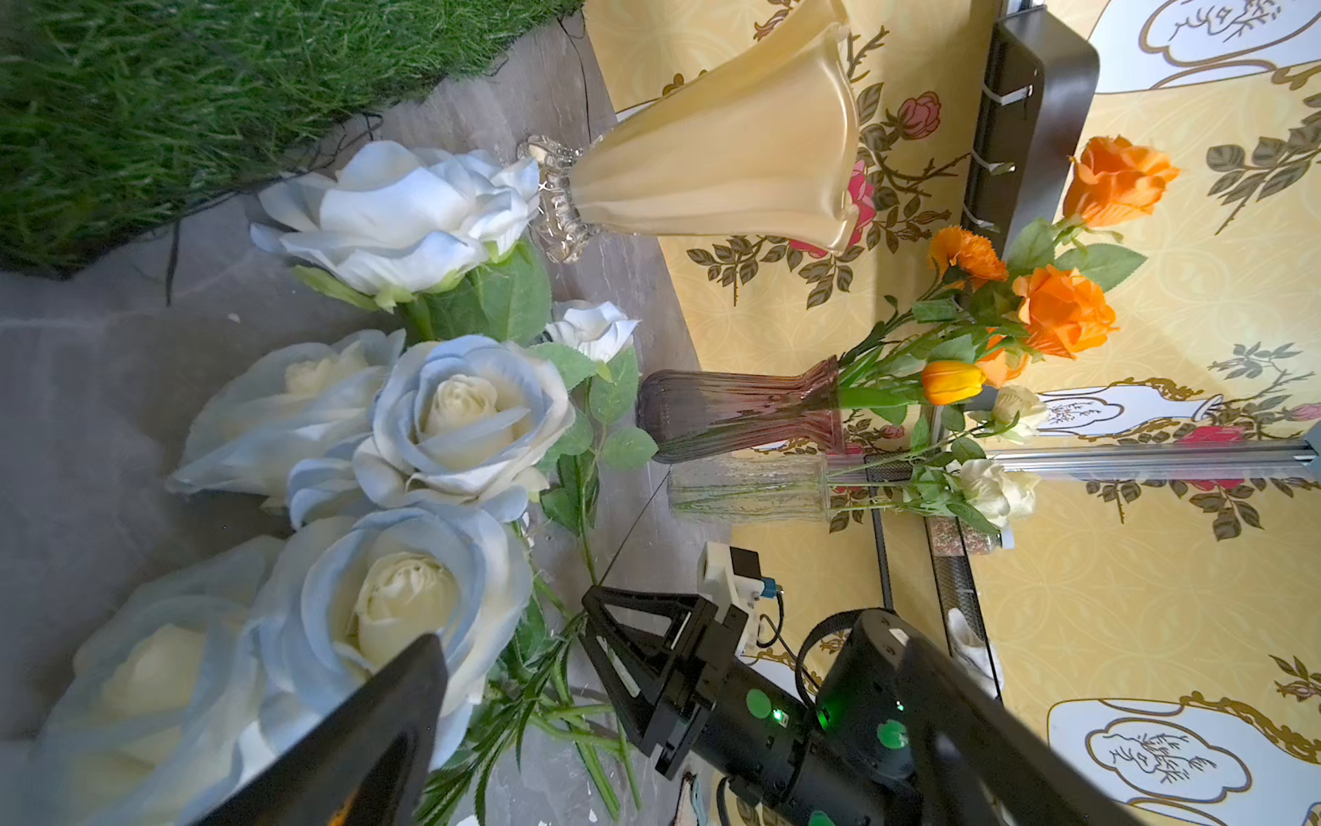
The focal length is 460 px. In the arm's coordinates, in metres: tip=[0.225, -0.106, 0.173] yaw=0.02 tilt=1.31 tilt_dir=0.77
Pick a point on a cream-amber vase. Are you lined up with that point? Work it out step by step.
Cream-amber vase: pixel (731, 159)
Where the gripper would land, going straight down: (267, 620)
Gap right in the image ≈ 0.146 m
Gap up in the image ≈ 0.233 m
Image right, in the arm's axes = (cos(yaw), sin(yaw)) = (cos(0.02), sin(0.02)) = (1.000, 0.020)
Image up, in the arm's axes = (-sin(yaw), cos(yaw)) = (-0.020, 1.000)
Move = gap right × image right + gap up × image up = 0.146 × (1.000, 0.020) + 0.233 × (-0.020, 1.000) = (0.141, 0.236) m
New position = tip + move = (0.225, -0.106) + (0.141, 0.236) = (0.366, 0.130) m
Length of the move = √(0.141² + 0.236²) = 0.275 m
Lined up (within 0.02 m)? 0.275 ≥ 0.02, so no
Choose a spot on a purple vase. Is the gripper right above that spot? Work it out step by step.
Purple vase: pixel (709, 414)
Where the gripper would land, going straight down: (267, 620)
Gap right in the image ≈ 0.379 m
Gap up in the image ≈ 0.135 m
Image right, in the arm's axes = (cos(yaw), sin(yaw)) = (cos(0.02), sin(0.02)) = (1.000, 0.020)
Image up, in the arm's axes = (-sin(yaw), cos(yaw)) = (-0.020, 1.000)
Move = gap right × image right + gap up × image up = 0.379 × (1.000, 0.020) + 0.135 × (-0.020, 1.000) = (0.376, 0.143) m
New position = tip + move = (0.225, -0.106) + (0.376, 0.143) = (0.601, 0.037) m
Length of the move = √(0.376² + 0.143²) = 0.402 m
Lined up (within 0.02 m)? 0.402 ≥ 0.02, so no
